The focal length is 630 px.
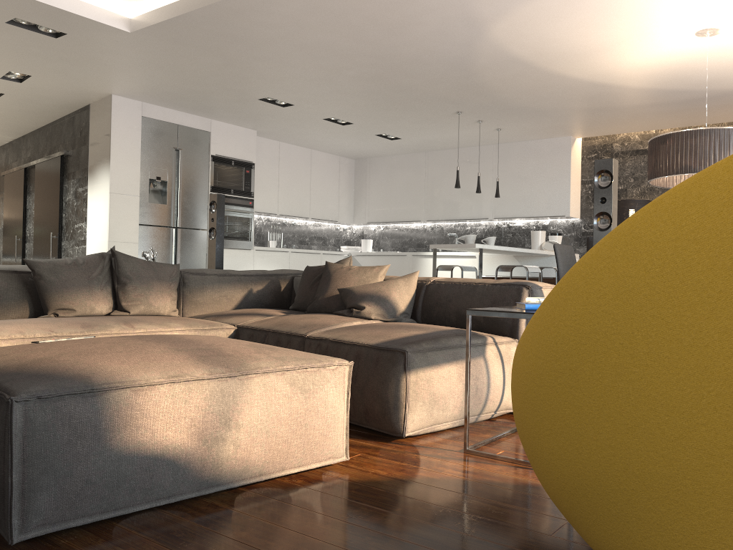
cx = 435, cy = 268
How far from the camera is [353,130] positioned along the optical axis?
804 centimetres

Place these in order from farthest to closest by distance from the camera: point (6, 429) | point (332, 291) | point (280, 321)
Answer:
point (332, 291), point (280, 321), point (6, 429)

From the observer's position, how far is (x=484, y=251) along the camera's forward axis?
23.2ft

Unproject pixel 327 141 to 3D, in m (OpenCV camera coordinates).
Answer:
(-1.50, -1.77, 8.74)

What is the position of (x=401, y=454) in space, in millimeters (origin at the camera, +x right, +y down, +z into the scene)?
(-134, 714, 2422)

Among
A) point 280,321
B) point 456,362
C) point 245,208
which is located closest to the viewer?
point 456,362

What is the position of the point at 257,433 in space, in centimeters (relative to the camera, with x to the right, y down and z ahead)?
(-55, 51, 194)

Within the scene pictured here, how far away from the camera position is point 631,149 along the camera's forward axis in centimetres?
797

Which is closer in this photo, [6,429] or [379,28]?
[6,429]

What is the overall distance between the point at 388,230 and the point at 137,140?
165 inches

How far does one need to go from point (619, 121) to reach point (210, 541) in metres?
6.69

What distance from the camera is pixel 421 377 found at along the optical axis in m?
2.62

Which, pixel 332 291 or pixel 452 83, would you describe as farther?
pixel 452 83

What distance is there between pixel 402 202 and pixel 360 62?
421cm

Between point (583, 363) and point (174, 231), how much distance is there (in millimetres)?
7064

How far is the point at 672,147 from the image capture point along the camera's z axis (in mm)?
4357

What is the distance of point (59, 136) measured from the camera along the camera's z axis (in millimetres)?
7704

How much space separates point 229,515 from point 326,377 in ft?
1.77

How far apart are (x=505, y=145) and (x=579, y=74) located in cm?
299

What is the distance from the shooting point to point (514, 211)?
849 cm

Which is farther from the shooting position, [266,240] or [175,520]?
[266,240]

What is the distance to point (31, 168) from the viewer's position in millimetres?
8509

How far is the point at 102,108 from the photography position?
22.2ft
